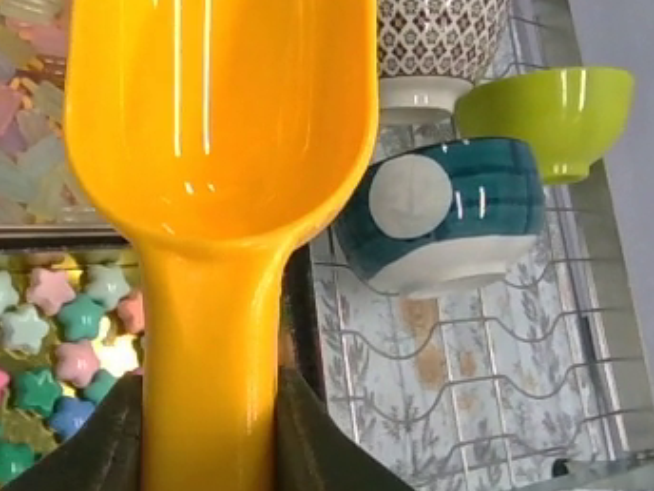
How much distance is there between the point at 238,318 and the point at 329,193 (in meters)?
0.027

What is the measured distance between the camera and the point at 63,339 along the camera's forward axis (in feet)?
1.152

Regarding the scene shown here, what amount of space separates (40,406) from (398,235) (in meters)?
0.193

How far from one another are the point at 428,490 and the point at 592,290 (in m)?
0.205

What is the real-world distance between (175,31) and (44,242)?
202 millimetres

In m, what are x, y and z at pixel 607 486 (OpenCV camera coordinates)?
(0.191, 0.166, 0.534)

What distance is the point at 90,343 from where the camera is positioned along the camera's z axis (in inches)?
13.97

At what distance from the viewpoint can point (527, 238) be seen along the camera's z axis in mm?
401

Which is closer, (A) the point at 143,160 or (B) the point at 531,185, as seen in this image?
(A) the point at 143,160

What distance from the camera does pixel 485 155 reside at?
0.385 m

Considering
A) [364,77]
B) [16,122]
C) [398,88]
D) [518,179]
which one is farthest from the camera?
[398,88]

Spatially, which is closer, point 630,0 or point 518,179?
point 518,179

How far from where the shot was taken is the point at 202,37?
152 millimetres

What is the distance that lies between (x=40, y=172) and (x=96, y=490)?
0.311 metres

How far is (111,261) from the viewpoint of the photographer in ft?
1.212

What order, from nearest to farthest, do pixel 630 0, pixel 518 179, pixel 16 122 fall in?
pixel 16 122 < pixel 518 179 < pixel 630 0

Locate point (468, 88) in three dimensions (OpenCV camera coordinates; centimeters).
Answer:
(7.8, -8.7, 44.0)

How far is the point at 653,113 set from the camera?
652 millimetres

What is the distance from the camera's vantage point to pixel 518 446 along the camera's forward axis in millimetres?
560

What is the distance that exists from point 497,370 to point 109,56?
0.474 meters

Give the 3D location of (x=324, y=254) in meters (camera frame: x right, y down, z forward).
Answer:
(-0.003, 0.006, 0.476)

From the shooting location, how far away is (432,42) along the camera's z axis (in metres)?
0.404

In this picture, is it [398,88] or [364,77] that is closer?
[364,77]
